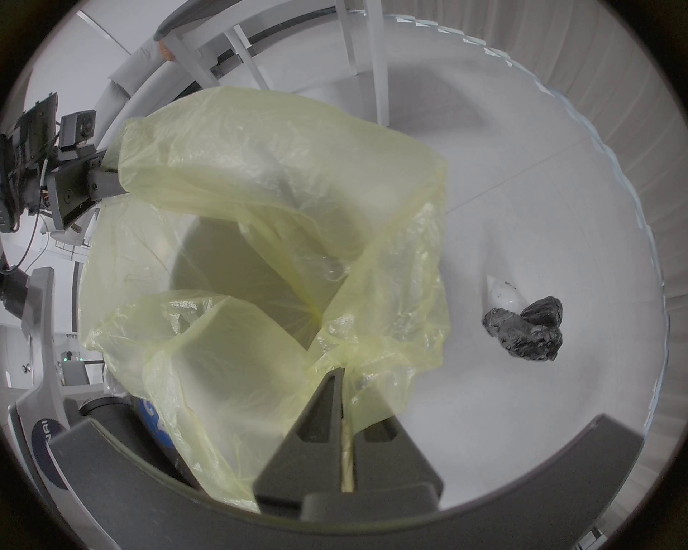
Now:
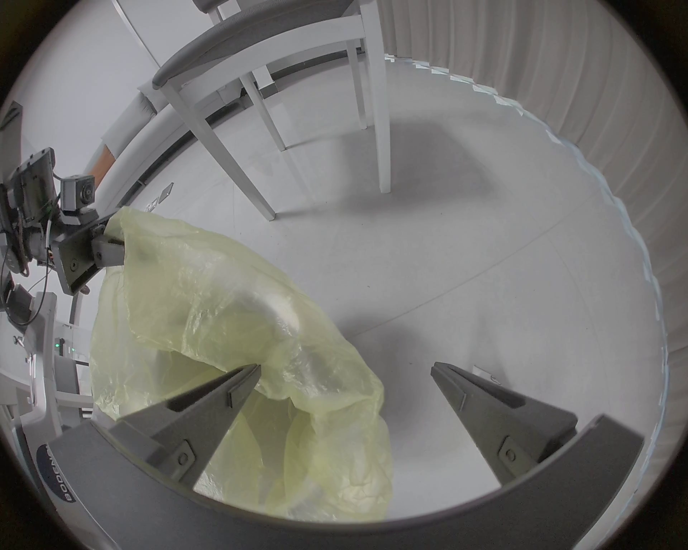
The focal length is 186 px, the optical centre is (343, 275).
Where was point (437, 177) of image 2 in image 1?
[432, 112]
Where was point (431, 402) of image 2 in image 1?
[452, 312]
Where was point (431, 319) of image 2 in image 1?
[442, 233]
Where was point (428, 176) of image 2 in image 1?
[423, 112]
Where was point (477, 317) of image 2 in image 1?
[484, 230]
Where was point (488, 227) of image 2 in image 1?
[484, 154]
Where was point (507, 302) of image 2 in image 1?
[509, 218]
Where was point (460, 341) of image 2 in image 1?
[472, 253]
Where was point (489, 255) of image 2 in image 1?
[488, 178]
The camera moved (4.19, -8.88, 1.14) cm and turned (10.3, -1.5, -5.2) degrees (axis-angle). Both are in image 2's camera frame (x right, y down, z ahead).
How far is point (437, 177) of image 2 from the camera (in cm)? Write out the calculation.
Same point in image 1: (432, 112)
Lens distortion: too large to triangulate
Depth by eye ≈ 44.7 cm
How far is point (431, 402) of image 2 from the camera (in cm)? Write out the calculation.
Same point in image 1: (452, 312)
Lens distortion: too large to triangulate
Depth by eye ≈ 28.0 cm
